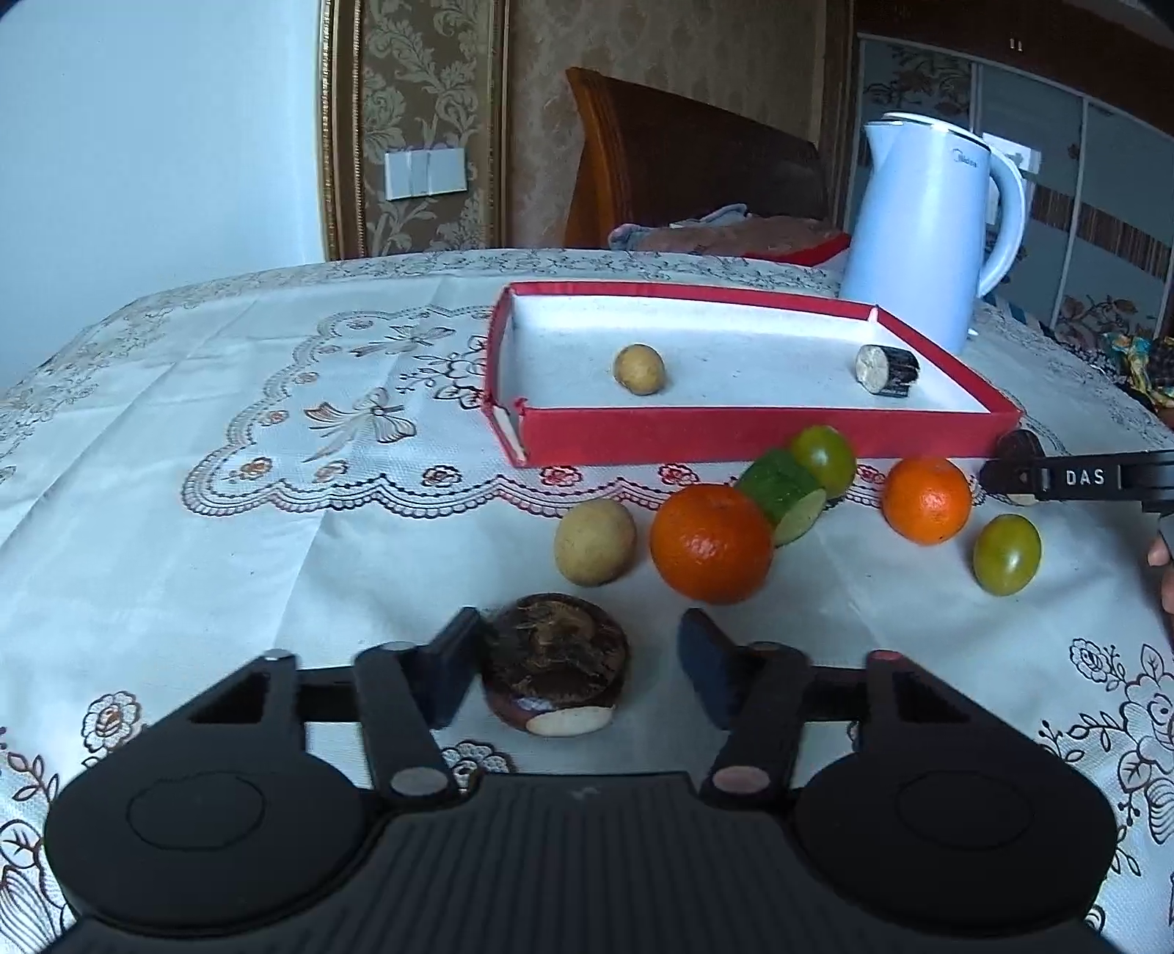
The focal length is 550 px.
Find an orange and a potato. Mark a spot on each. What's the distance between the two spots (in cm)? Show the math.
Orange: at (711, 544), depth ≈ 17.2 cm
Potato: at (596, 531), depth ≈ 18.2 cm
Gap in the image plane ≈ 3.6 cm
Depth gap = 18.2 - 17.2 = 1.0 cm
Distance = sqrt(gap in the image plane^2 + depth gap^2) = sqrt(3.6^2 + 1.0^2) = 3.7 cm
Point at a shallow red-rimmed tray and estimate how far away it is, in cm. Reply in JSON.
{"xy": [760, 365], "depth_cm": 35.5}
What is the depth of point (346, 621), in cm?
16.5
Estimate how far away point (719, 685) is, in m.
0.102
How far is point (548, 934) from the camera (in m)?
0.037
